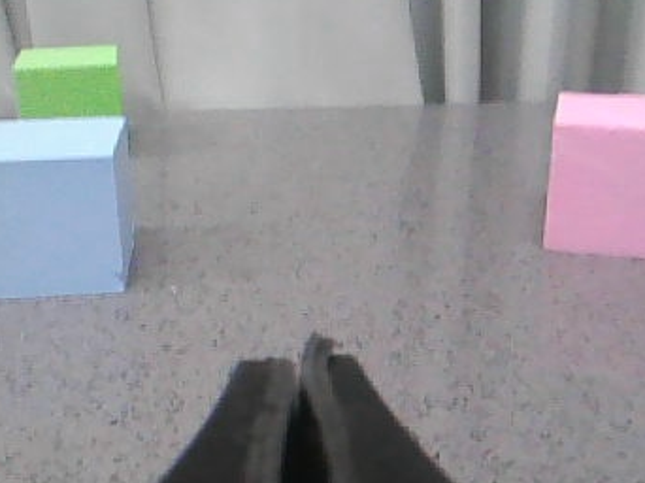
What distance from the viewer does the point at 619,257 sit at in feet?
1.38

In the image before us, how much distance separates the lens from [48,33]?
65.6cm

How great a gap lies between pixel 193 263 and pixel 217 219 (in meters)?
0.06

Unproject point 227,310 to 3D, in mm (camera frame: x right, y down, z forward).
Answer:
(-39, 28, 377)

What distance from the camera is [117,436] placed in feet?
0.97

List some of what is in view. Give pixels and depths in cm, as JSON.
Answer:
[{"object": "green foam cube", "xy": [66, 82], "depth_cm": 54.3}]

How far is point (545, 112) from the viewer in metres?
0.67

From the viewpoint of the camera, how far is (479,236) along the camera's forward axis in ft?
1.47

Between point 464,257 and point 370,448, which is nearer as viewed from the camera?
point 370,448

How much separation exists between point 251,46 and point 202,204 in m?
0.23

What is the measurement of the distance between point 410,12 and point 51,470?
19.55 inches

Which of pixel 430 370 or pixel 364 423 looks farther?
pixel 430 370

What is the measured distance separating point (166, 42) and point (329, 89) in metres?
0.13

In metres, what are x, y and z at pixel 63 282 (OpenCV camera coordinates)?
(-0.109, 0.017, 0.388)

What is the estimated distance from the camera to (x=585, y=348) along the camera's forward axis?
34.6 centimetres

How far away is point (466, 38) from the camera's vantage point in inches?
27.25

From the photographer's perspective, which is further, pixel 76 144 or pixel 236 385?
pixel 76 144

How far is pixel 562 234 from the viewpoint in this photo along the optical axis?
1.396 feet
